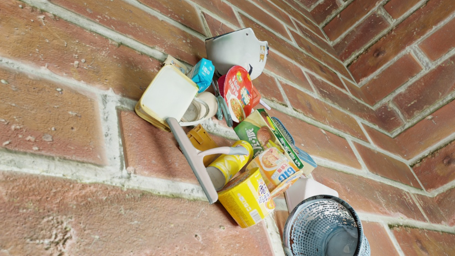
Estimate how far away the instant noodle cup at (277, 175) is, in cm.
114.3
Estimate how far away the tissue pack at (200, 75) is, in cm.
124.7
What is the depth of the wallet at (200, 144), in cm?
107.0
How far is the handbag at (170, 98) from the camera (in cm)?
103.0
